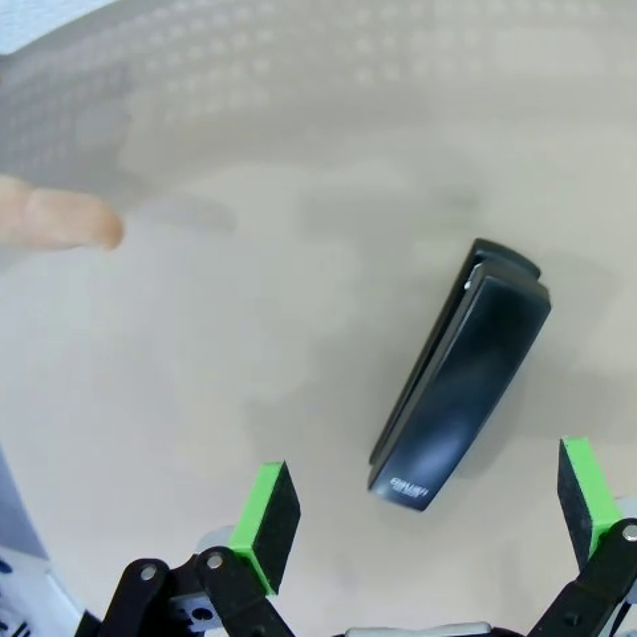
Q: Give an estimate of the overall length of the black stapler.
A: 0.119 m
